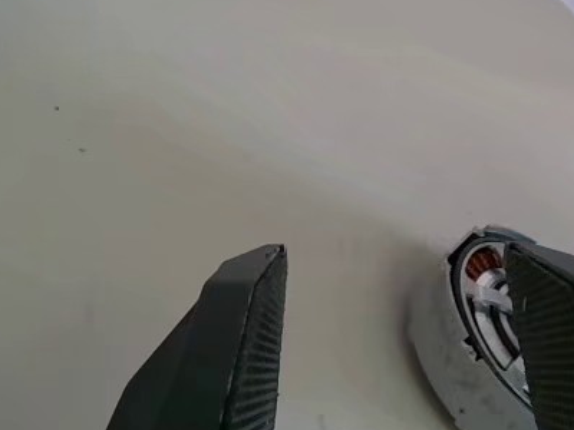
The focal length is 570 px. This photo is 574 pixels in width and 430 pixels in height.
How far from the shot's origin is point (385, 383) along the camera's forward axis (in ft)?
0.613

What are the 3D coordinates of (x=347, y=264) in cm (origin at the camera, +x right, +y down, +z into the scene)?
(2.4, 1.9, 21.7)

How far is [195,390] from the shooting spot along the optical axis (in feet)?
0.214

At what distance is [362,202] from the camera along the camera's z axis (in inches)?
9.67

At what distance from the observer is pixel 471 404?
0.183 m

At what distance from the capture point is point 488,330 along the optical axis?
0.187 m

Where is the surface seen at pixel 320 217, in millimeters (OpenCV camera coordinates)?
(14, 1, 228)

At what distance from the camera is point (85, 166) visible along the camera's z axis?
0.623 ft

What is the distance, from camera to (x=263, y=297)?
0.273 feet

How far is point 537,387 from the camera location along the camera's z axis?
8.7cm

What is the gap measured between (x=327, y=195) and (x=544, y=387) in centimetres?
16.0

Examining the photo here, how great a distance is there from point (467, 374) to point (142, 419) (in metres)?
0.144

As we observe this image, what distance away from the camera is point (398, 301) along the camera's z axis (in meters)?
0.215

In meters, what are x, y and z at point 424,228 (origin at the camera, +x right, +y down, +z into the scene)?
(0.063, 0.006, 0.254)

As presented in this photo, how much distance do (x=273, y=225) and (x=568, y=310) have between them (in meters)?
0.145
